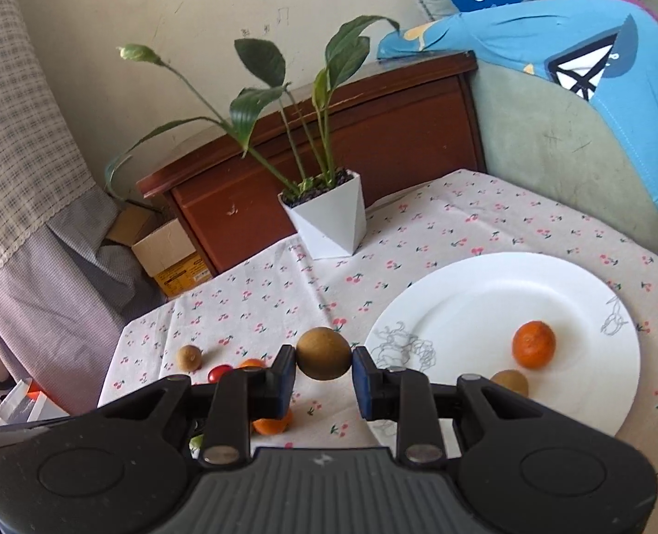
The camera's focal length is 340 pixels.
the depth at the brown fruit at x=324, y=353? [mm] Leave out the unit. 138
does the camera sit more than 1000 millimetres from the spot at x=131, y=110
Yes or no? No
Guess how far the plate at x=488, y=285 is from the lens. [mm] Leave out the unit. 267
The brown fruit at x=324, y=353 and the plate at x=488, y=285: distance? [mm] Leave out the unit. 188
